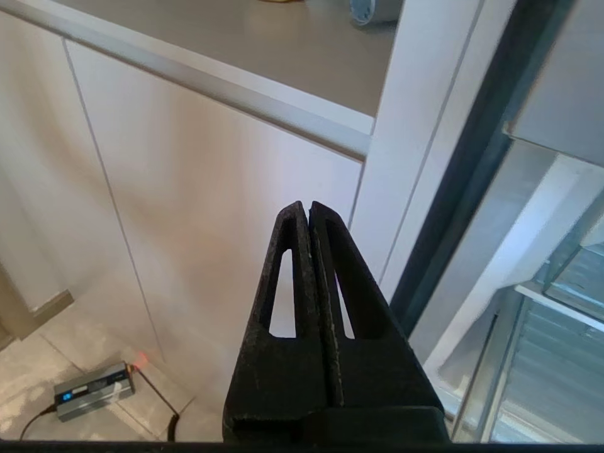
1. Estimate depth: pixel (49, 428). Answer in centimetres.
106.4 centimetres
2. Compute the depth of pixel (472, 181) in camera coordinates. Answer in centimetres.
35.1 centimetres
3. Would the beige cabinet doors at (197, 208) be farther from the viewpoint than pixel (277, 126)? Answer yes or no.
yes
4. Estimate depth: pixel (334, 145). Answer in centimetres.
38.7 centimetres
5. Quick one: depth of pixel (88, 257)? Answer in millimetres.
915 millimetres
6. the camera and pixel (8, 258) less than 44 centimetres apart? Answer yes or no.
no
